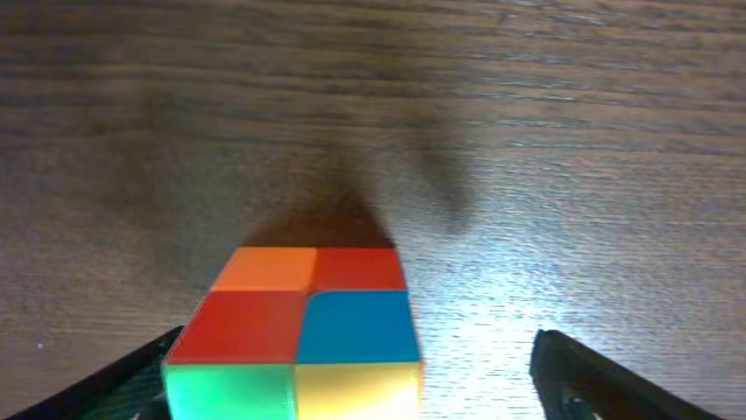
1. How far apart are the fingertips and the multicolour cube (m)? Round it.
The multicolour cube is 0.03 m away.
